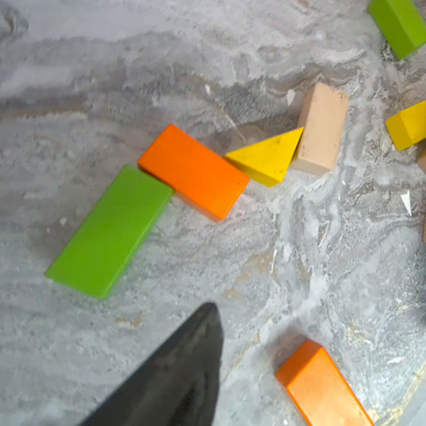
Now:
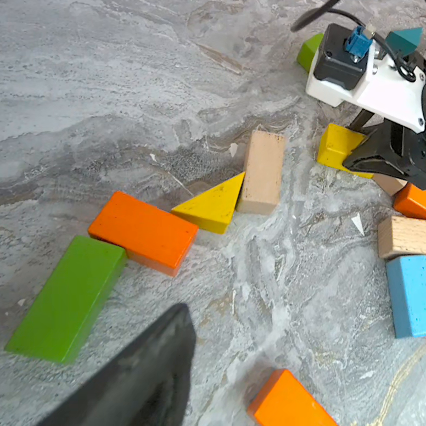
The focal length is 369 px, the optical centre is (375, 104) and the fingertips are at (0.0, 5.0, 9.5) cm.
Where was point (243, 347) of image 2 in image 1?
[278, 309]
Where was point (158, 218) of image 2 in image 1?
[211, 162]
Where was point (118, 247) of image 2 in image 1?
[167, 185]
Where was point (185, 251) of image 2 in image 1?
[233, 202]
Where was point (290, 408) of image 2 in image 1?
[318, 382]
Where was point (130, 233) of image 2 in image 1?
[180, 172]
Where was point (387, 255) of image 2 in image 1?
out of view
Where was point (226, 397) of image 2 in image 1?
[256, 356]
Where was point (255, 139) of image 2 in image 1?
[318, 92]
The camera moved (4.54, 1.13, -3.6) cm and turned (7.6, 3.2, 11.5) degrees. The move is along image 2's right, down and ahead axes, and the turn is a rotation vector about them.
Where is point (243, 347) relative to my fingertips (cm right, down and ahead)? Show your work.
In image 1: (278, 309)
Lens distortion: small
Without the rotation = (278, 309) rotated by (-7.6, -3.2, -11.5) degrees = (299, 402)
Shift in x = 299 - 243 = 56 px
Pixels from centre = 299 - 375 = -76 px
Depth = (focal length × move right - pixels from centre × move ahead) / shift = (369 × 4.54 - (-76) × (-3.6)) / 56 = (1675.26 - 273.6) / 56 = 1401.66 / 56 = 25.0 cm
Right of the camera ≈ -8.9 cm
Down from the camera ≈ 15.4 cm
From the fingertips = (right, down, depth) - fingertips = (-8.9, 15.4, 25.0) - (0.0, 5.0, 9.5) = (-8.9, 10.4, 15.5) cm
Between the fingers? no
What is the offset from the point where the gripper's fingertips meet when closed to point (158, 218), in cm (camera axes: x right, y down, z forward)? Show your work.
In image 1: (211, 162)
Lens distortion: small
Without the rotation = (211, 162) rotated by (-7.6, -3.2, -11.5) degrees = (200, 252)
Shift in x = 200 - 158 = 42 px
Pixels from centre = 200 - 375 = -175 px
Depth = (focal length × move right - pixels from centre × move ahead) / shift = (369 × 4.54 - (-175) × (-3.6)) / 42 = (1675.26 - 630) / 42 = 1045.26 / 42 = 24.9 cm
Right of the camera ≈ -14.6 cm
Down from the camera ≈ 7.2 cm
From the fingertips = (right, down, depth) - fingertips = (-14.6, 7.2, 24.9) - (0.0, 5.0, 9.5) = (-14.6, 2.2, 15.4) cm
Between the fingers? no
